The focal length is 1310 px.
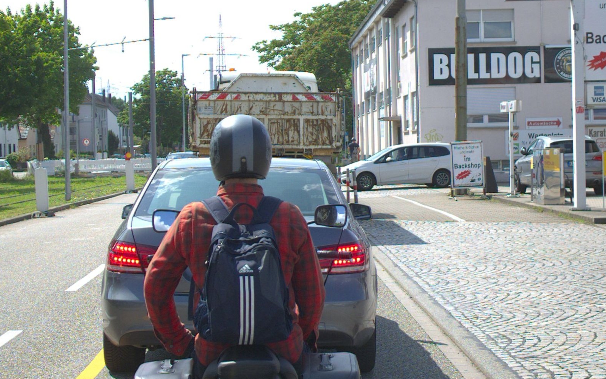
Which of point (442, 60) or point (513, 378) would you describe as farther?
point (442, 60)

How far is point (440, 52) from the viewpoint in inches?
1949

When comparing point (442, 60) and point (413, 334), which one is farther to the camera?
point (442, 60)

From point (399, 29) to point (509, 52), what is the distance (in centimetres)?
1472

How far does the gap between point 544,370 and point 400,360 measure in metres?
1.21

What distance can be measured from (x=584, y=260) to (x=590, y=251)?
0.96 meters

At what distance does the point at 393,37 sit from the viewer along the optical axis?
67.0 metres

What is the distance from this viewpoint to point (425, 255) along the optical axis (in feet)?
60.3

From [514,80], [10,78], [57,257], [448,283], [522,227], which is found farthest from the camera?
[10,78]

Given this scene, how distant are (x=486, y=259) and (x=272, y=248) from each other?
503 inches

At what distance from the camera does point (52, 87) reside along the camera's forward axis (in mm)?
74858

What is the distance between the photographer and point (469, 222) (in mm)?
24408

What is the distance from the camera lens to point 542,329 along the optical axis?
10.8 metres

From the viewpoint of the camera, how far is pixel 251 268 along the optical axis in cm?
464

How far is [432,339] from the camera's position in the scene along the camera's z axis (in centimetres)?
1072

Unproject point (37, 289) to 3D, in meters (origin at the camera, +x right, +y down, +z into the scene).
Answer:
(-2.93, 1.09, 14.42)

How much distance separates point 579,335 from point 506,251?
25.9 feet

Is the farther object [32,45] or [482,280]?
[32,45]

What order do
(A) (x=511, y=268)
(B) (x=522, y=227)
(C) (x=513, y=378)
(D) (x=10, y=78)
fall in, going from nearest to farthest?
(C) (x=513, y=378) → (A) (x=511, y=268) → (B) (x=522, y=227) → (D) (x=10, y=78)

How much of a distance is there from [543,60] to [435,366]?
4140 cm

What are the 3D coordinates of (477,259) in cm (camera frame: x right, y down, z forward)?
(230, 91, 1727)

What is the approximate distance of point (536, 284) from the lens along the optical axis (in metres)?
14.1

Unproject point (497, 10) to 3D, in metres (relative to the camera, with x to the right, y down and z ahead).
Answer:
(7.38, -6.74, 49.62)
